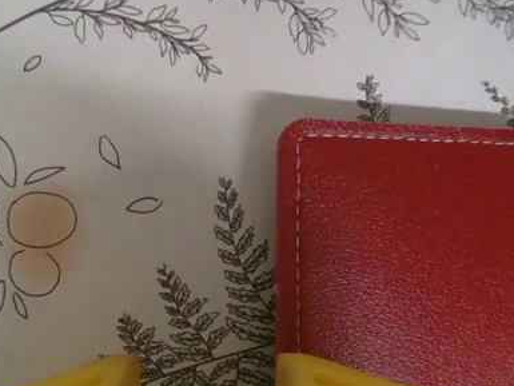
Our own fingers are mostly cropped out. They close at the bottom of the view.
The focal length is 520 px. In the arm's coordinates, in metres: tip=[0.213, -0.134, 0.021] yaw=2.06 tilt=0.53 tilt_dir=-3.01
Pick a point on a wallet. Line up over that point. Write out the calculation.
Wallet: pixel (441, 249)
Spot straight below the gripper: (200, 361)
Offset right in the picture ≈ 0.045 m
Offset up in the picture ≈ 0.021 m
Picture right, in the arm's axes = (cos(yaw), sin(yaw)) = (cos(2.06), sin(2.06)) = (-0.470, 0.883)
Picture up, in the arm's axes = (-sin(yaw), cos(yaw)) = (-0.883, -0.470)
Move = offset right × picture right + offset up × picture up = 0.045 × (-0.470, 0.883) + 0.021 × (-0.883, -0.470) = (-0.040, 0.030) m
Goal = tip + move = (0.213, -0.134) + (-0.040, 0.030) = (0.173, -0.104) m
Length of the move = √((-0.040)² + 0.030²) = 0.050 m
Lined up already (within 0.02 m)? 0.050 ≥ 0.02, so no
